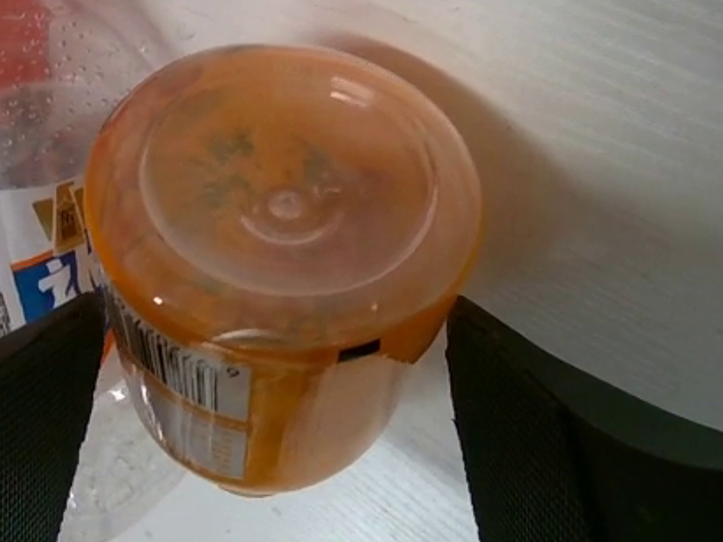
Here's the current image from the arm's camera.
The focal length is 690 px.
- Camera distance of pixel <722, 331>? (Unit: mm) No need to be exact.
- Roughly 130mm
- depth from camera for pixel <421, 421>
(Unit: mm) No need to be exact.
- Roughly 188mm
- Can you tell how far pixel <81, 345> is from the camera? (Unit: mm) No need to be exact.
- Roughly 129mm
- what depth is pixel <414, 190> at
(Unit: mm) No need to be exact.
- Roughly 125mm
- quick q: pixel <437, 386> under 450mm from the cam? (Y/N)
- Y
